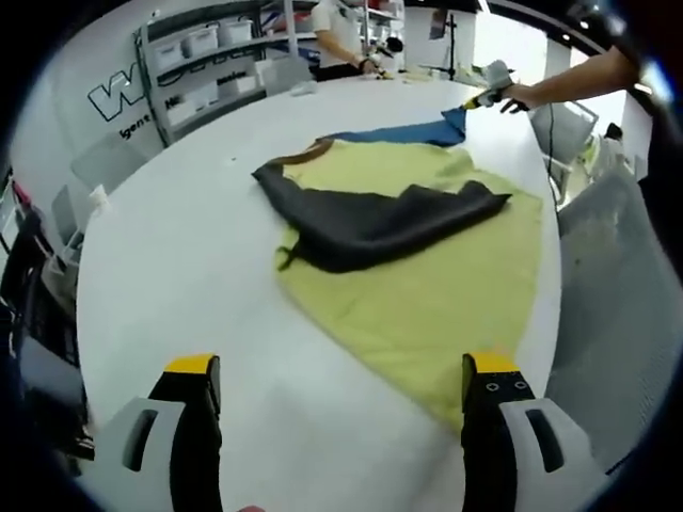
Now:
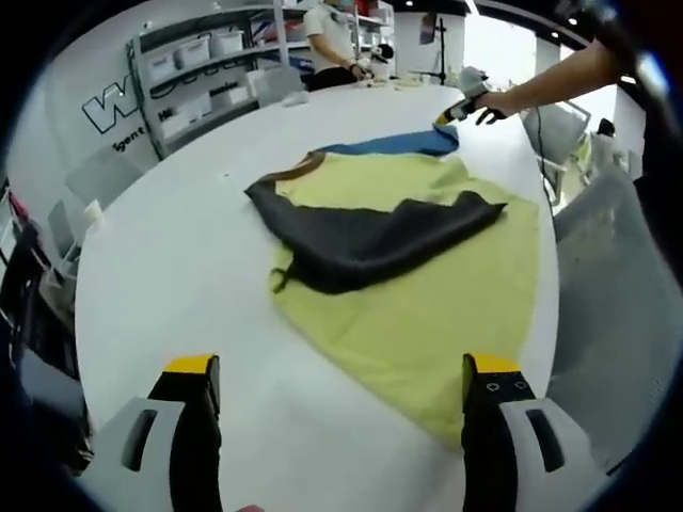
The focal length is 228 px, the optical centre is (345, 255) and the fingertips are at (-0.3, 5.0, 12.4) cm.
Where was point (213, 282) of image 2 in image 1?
[218, 261]
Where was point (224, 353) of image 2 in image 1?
[226, 344]
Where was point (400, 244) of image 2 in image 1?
[406, 228]
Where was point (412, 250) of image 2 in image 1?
[418, 234]
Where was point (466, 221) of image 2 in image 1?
[471, 209]
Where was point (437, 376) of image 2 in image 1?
[439, 360]
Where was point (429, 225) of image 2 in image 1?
[435, 211]
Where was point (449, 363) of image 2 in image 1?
[451, 348]
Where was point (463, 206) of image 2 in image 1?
[468, 194]
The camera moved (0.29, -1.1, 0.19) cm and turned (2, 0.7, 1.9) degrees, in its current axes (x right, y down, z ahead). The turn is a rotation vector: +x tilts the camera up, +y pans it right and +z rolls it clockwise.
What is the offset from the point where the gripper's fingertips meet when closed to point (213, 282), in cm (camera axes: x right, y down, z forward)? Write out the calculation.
Same point in image 1: (218, 261)
Lens distortion: too large to triangulate
Estimated depth ≈ 23.0 cm
Right of the camera ≈ -15.2 cm
Down from the camera ≈ 3.1 cm
From the fingertips = (right, down, depth) − fingertips = (-15.2, 3.1, 23.0) − (-0.3, 5.0, 12.4) = (-14.9, -1.9, 10.6) cm
Would the fingertips close on that exact spot? no
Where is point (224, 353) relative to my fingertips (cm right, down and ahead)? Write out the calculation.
Same point in image 1: (226, 344)
Lens distortion: too large to triangulate
Estimated depth ≈ 17.6 cm
Right of the camera ≈ -11.3 cm
Down from the camera ≈ 9.1 cm
From the fingertips = (right, down, depth) − fingertips = (-11.3, 9.1, 17.6) − (-0.3, 5.0, 12.4) = (-11.0, 4.1, 5.2) cm
Would the fingertips close on that exact spot? no
